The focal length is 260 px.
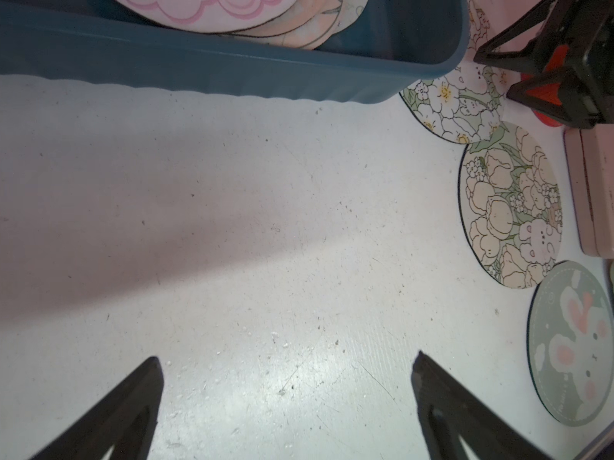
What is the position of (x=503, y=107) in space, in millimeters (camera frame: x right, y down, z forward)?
(231, -136, 327)

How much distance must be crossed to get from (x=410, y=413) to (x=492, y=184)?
0.24 meters

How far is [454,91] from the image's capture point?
0.969 feet

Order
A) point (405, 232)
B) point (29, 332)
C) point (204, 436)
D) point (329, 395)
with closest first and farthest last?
point (29, 332)
point (204, 436)
point (329, 395)
point (405, 232)

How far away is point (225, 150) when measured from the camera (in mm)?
188

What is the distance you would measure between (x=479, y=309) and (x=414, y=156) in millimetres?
164

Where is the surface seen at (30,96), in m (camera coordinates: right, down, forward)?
(-0.169, -0.076, 0.141)

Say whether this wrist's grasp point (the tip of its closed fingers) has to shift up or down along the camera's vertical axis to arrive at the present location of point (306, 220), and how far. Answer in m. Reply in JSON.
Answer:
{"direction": "up", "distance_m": 0.056}

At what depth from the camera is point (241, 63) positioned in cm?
14.0

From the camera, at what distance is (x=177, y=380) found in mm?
164

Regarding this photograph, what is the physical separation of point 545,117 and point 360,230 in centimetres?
31.1

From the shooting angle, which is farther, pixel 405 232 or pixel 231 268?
pixel 405 232

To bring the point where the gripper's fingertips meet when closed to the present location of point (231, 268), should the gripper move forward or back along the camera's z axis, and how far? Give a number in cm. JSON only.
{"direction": "forward", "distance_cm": 8.8}

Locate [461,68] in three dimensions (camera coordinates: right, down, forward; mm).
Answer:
(171, -171, 303)

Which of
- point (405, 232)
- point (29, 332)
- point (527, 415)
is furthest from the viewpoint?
point (527, 415)

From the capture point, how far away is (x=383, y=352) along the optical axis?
0.759 ft

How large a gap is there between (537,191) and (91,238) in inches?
18.06

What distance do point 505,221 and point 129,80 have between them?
0.38 meters

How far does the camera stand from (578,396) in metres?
0.34

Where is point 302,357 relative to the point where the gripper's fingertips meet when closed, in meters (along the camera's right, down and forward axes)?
(0.004, 0.043, 0.105)

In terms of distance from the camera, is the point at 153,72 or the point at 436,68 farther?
the point at 436,68

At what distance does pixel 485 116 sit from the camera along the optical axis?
0.31m

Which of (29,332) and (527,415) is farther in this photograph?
(527,415)

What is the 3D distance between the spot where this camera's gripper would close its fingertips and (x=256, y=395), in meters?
0.11

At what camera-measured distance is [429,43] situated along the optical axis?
0.709ft

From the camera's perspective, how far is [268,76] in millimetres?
158

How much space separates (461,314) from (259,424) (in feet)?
0.70
